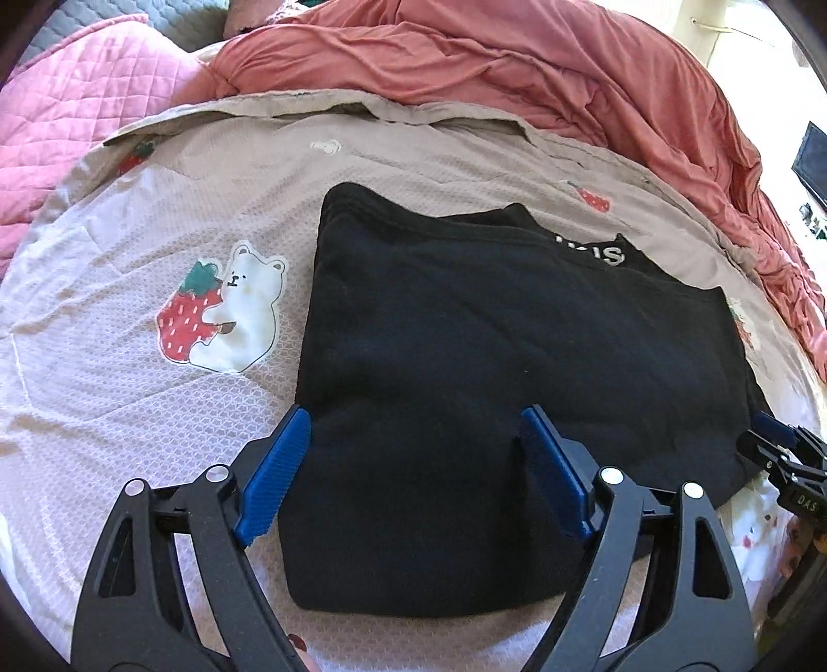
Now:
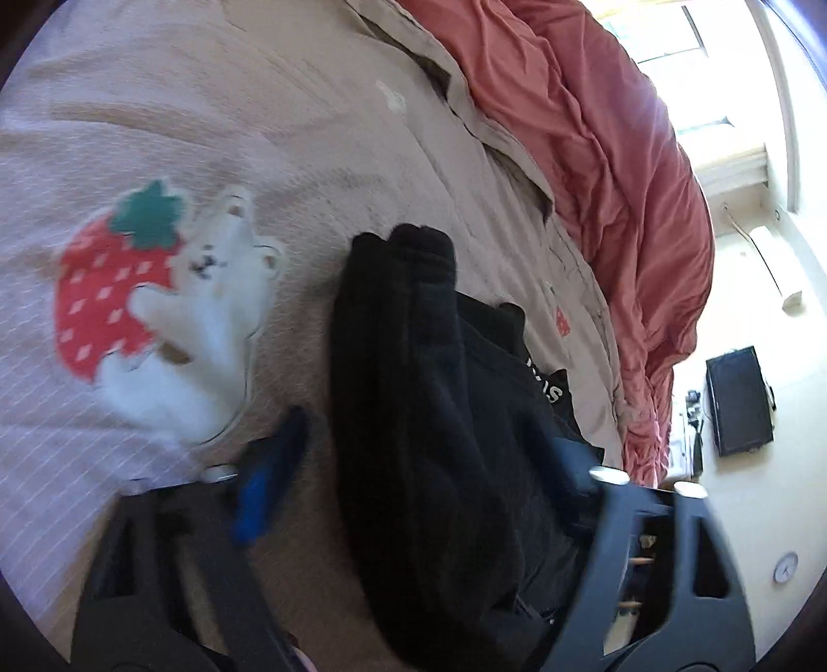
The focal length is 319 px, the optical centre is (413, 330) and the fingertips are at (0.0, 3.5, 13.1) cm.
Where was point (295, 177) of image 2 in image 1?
[274, 221]
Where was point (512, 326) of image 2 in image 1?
[509, 218]
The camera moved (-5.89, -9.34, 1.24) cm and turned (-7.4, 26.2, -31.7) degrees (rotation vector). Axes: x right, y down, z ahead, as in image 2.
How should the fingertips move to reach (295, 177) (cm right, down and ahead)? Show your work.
Match in image 1: (274, 221)
Lens distortion: too large to triangulate
Depth ≈ 12.6 cm
Right of the camera ≈ -5.4 cm
Down from the camera ≈ -6.9 cm
From the fingertips = (right, down, depth) - fingertips = (-5.4, -6.9, 12.6) - (0.0, 3.5, 13.1) = (-5.4, -10.4, -0.5) cm
Between the fingers? no
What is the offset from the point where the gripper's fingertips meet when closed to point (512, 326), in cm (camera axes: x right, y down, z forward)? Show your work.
Match in image 1: (509, 218)
Lens distortion: small
Without the rotation = (509, 218) rotated by (7.4, -26.2, 31.7) degrees = (422, 208)
Parallax in y = 208 - 326 = -118 px
Pixels from centre = 208 - 330 = -122 px
Depth = (focal length · move down - pixels from centre · move ahead) / parallax = (319 · (-9.34) - (-122) · 1.24) / (-118) = (-2979.46 - (-151.28)) / (-118) = -2828.18 / (-118) = 24.0 cm
Right of the camera ≈ 7.7 cm
Down from the camera ≈ -0.3 cm
From the fingertips = (right, down, depth) - fingertips = (7.7, -0.3, 24.0) - (0.0, 3.5, 13.1) = (7.7, -3.8, 10.9) cm
Between the fingers? no
